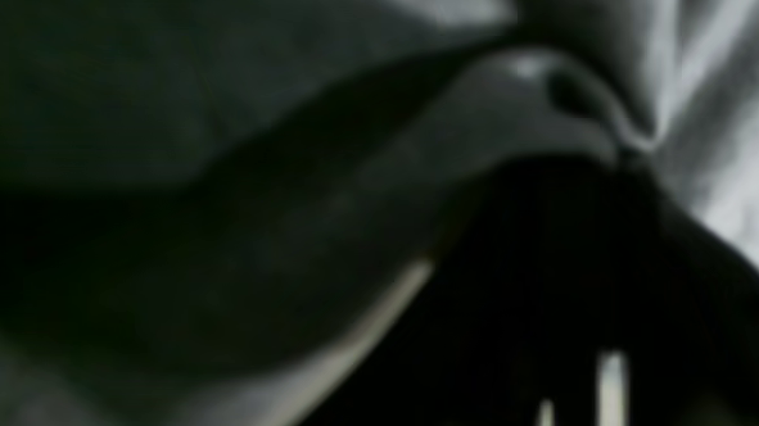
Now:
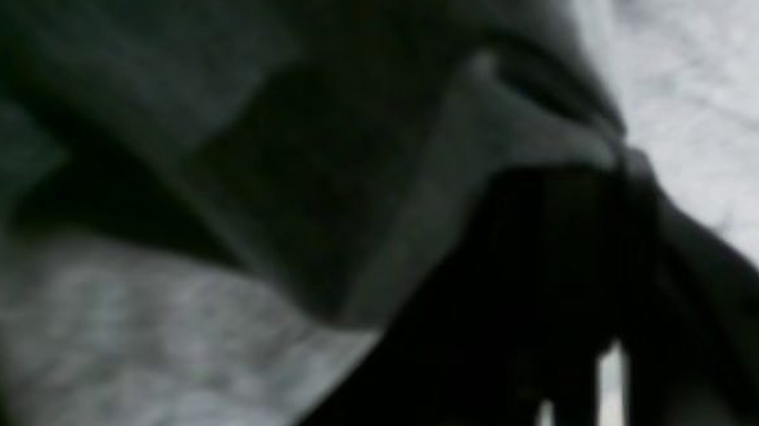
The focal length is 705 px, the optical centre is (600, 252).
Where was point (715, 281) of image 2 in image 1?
on the gripper
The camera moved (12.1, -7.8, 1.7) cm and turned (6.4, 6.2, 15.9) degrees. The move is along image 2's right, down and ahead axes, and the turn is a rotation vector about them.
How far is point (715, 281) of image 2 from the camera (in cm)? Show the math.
Match in image 1: it moves with the camera, so can't triangulate
Depth ≈ 8.8 cm
